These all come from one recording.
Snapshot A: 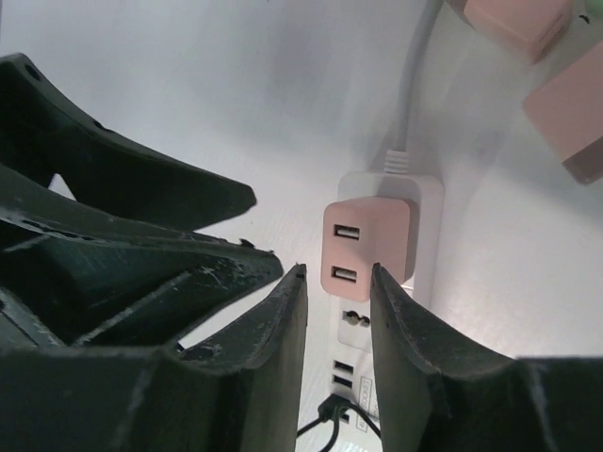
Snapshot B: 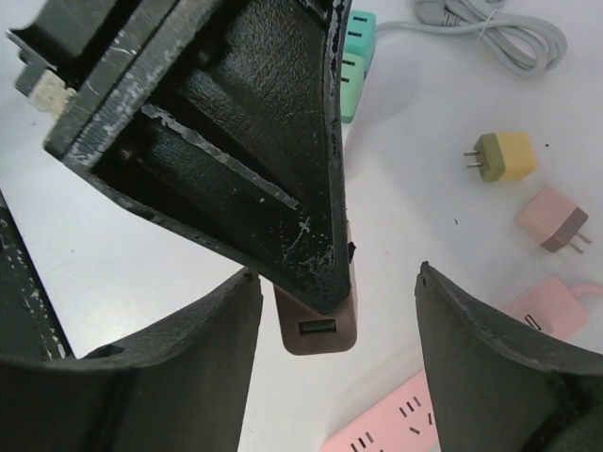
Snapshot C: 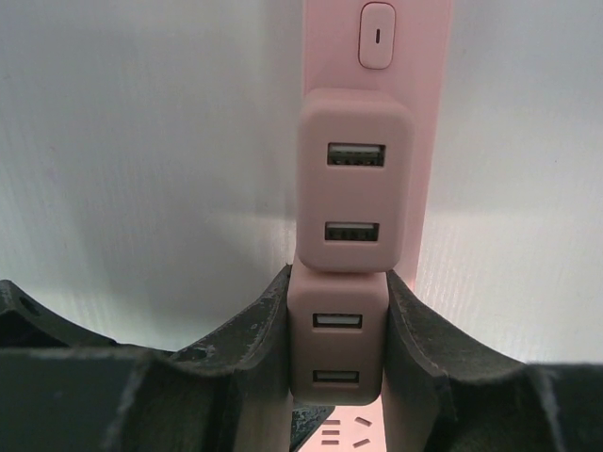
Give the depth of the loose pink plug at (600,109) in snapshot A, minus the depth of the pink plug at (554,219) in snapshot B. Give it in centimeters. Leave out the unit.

-19.1

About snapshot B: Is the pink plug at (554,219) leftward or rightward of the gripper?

right

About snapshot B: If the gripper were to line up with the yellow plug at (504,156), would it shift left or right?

right

